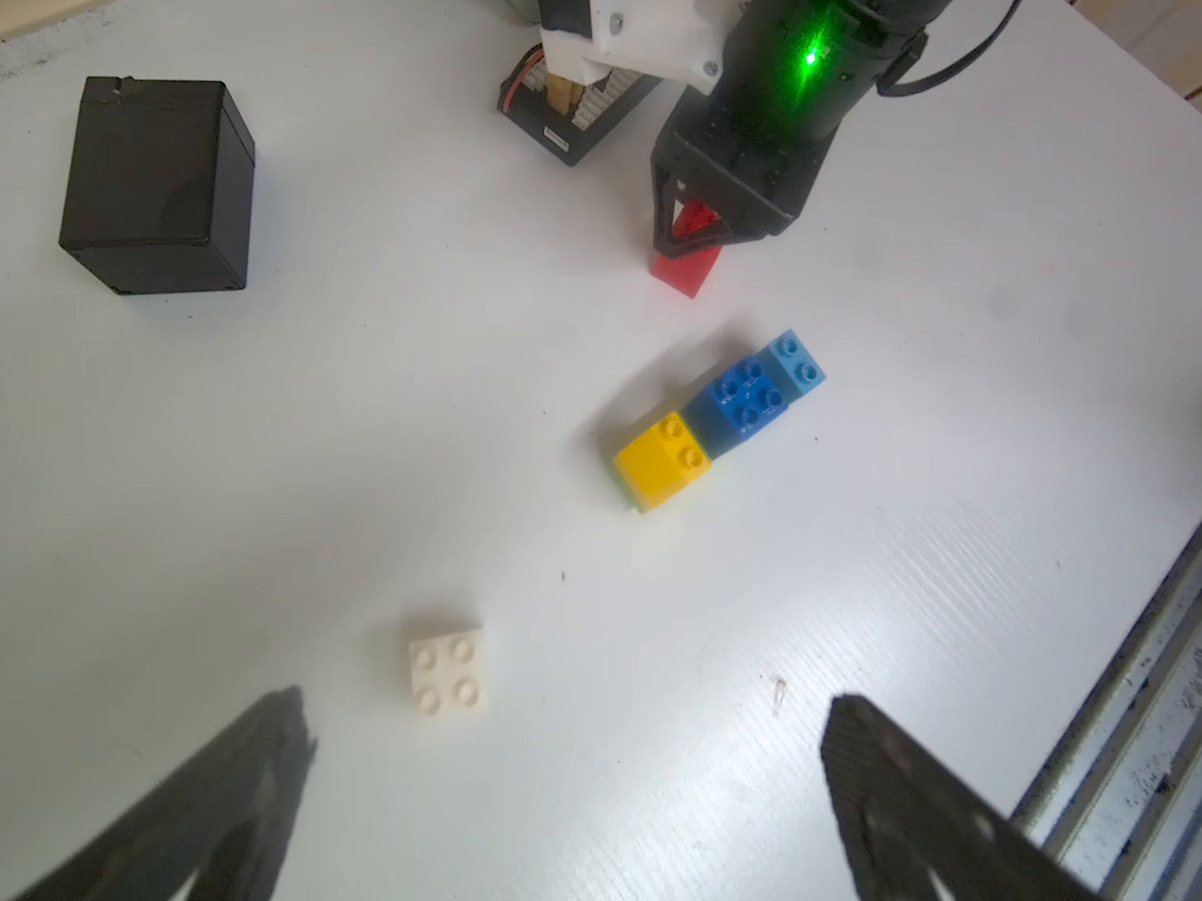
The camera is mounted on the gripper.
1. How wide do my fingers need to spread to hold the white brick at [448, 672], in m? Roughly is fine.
I'd say 0.03 m.
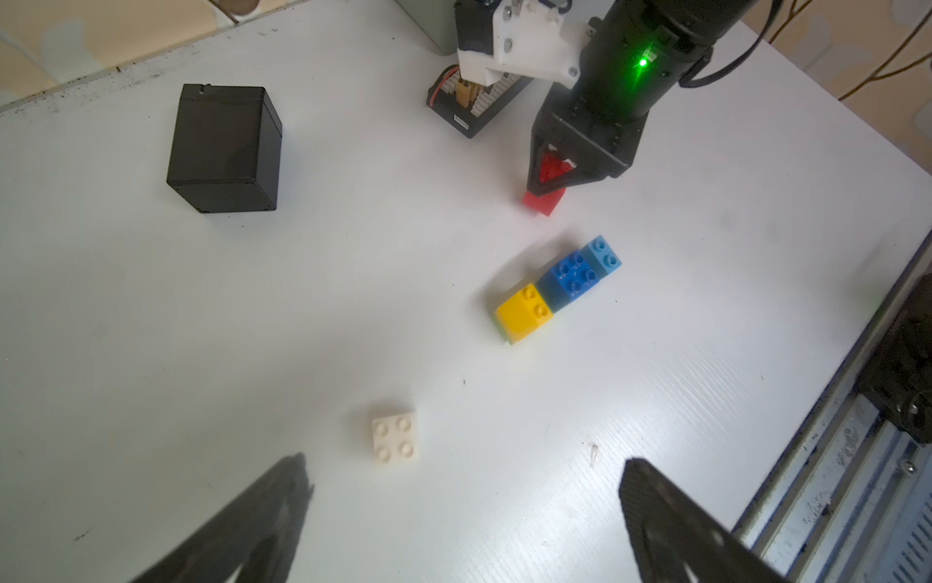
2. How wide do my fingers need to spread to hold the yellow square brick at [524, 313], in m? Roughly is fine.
I'd say 0.04 m.
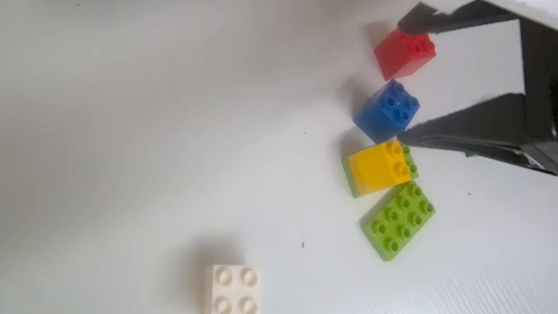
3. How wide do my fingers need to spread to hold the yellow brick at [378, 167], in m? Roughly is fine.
I'd say 0.04 m.
